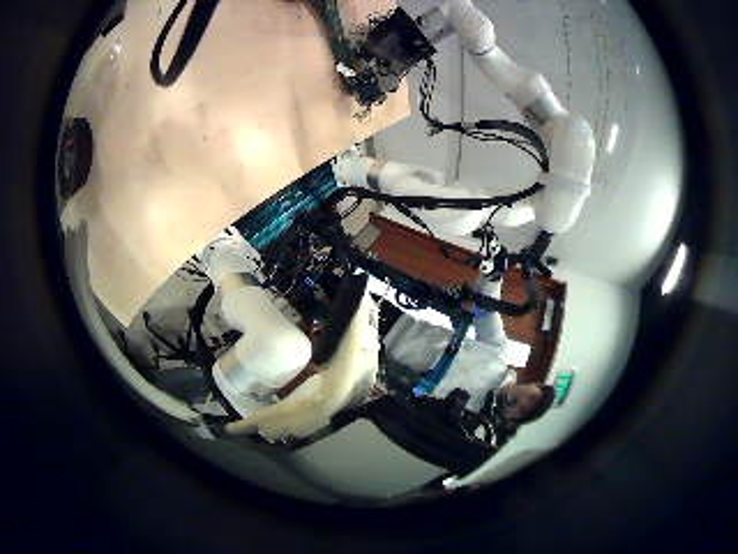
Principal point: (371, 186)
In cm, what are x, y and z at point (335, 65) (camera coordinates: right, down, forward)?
(-9.5, -32.1, 39.9)

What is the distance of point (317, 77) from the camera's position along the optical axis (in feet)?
1.224

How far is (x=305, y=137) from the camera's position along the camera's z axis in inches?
15.77

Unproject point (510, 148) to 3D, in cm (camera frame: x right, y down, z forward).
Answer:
(86.7, -23.8, 88.9)

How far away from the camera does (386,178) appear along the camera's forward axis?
456mm

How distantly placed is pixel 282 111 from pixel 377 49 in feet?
0.830

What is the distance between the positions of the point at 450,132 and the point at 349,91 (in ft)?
2.904

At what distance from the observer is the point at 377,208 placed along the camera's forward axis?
2.033 meters

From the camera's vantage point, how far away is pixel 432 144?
123.3cm

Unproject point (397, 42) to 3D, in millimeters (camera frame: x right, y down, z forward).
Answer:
(60, -332, 326)

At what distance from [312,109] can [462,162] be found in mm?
1103

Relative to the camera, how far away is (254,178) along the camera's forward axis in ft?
1.071

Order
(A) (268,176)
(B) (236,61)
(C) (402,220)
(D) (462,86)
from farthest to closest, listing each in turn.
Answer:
(C) (402,220), (D) (462,86), (A) (268,176), (B) (236,61)

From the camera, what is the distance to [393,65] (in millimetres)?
379

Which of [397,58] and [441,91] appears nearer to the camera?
[397,58]

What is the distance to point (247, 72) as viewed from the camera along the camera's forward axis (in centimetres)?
25.0

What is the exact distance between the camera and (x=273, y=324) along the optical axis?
189 mm

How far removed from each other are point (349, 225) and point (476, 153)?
51.26 inches

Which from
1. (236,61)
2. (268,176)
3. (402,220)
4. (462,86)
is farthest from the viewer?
(402,220)

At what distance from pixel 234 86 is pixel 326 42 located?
25.5 cm

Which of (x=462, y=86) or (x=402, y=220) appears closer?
(x=462, y=86)

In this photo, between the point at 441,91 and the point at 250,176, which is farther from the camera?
the point at 441,91

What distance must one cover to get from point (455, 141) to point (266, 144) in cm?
114.2
